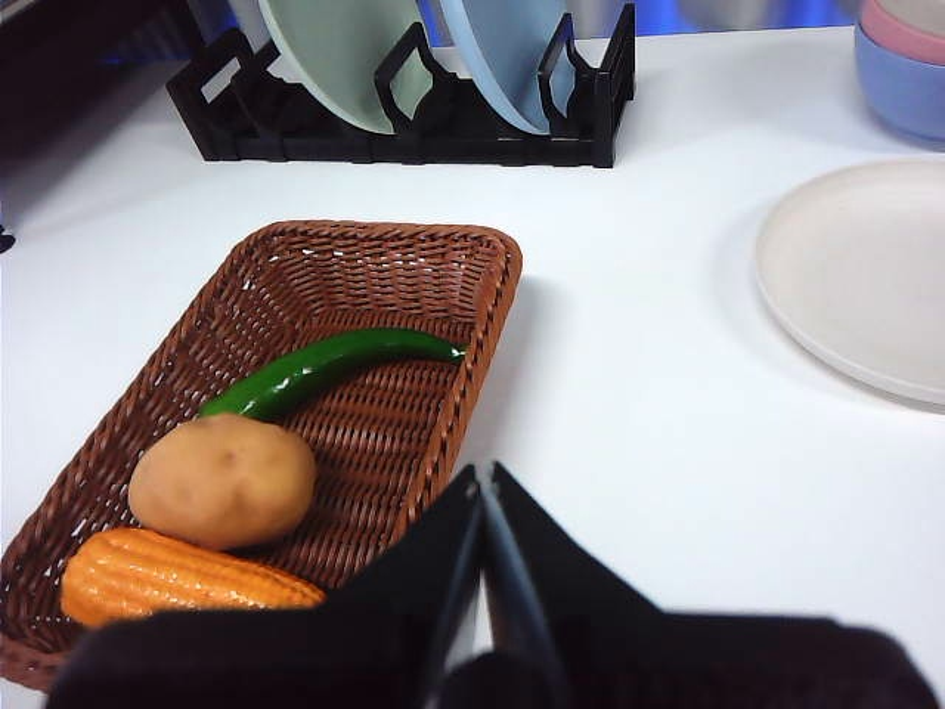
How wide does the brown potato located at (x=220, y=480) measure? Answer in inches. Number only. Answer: 3.3
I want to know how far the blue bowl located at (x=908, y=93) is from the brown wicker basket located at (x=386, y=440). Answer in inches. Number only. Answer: 16.9
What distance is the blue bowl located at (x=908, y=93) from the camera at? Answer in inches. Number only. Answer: 18.2
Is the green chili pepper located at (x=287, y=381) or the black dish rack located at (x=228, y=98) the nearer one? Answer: green chili pepper
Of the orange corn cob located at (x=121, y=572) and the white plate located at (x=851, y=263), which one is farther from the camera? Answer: white plate
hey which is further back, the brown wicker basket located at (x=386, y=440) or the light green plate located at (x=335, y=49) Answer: light green plate
